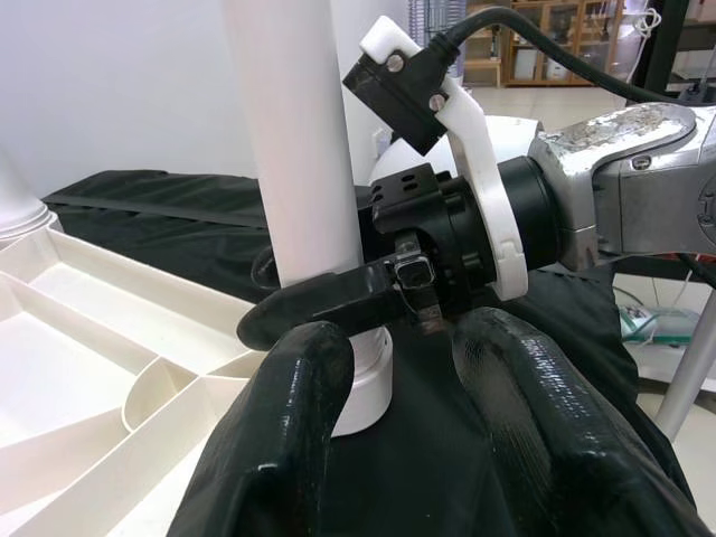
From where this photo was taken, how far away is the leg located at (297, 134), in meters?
0.165

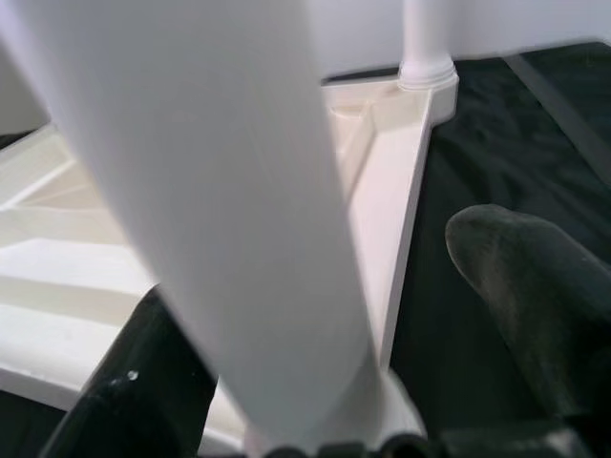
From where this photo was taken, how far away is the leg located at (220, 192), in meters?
0.061

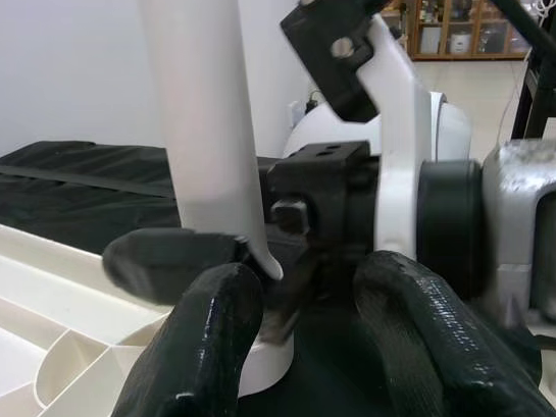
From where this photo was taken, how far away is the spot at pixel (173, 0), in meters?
0.131

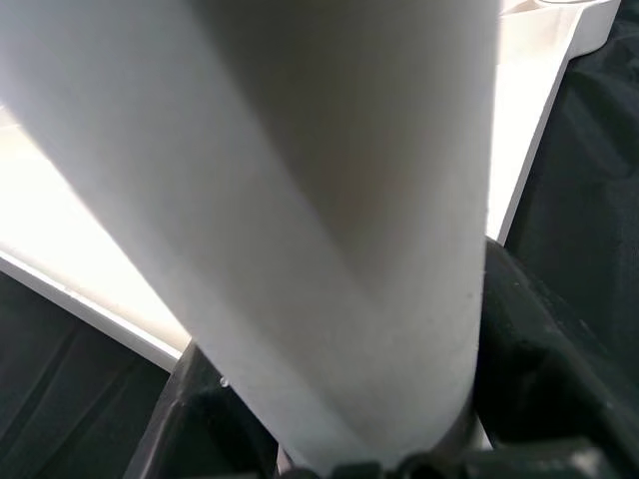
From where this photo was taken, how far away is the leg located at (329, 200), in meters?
0.053

